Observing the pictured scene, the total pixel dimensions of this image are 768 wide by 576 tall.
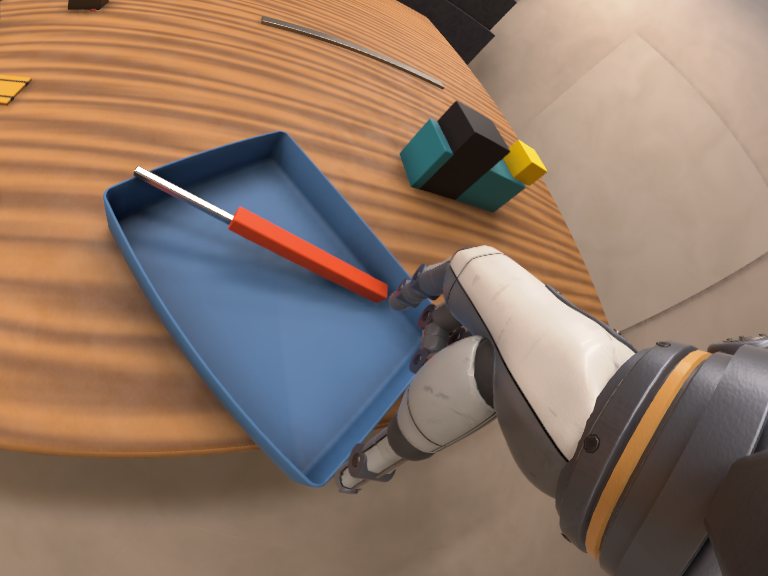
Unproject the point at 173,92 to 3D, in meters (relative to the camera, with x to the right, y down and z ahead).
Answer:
(-0.290, -0.270, 0.344)

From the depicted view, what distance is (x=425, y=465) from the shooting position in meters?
1.175

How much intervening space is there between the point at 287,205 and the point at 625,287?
2211 mm

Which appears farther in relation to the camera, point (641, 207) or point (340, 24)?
point (641, 207)

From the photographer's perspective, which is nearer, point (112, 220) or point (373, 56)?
point (112, 220)

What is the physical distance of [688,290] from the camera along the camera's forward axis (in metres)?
1.428

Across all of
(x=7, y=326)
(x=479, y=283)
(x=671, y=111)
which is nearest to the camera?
(x=479, y=283)

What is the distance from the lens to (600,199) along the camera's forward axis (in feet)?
6.369

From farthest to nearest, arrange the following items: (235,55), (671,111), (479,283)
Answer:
(671,111), (235,55), (479,283)

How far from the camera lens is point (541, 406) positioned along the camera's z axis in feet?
0.226

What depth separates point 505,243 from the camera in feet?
2.023

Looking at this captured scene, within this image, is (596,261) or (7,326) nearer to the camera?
(7,326)

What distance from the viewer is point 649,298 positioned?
5.416 feet

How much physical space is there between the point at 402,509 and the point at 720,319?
6.598ft

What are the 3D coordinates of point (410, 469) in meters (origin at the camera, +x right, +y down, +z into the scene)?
(0.100, 0.684, 1.135)

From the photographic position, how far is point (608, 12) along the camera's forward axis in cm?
162.7

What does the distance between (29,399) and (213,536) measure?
0.858m

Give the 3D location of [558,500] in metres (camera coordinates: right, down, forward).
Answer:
(0.041, 0.050, 0.061)

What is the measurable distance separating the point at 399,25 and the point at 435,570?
2143 millimetres

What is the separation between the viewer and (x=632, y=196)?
1.739 m

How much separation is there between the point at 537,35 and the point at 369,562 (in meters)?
3.820

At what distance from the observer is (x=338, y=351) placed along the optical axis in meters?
0.324

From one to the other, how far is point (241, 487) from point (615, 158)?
270.9cm
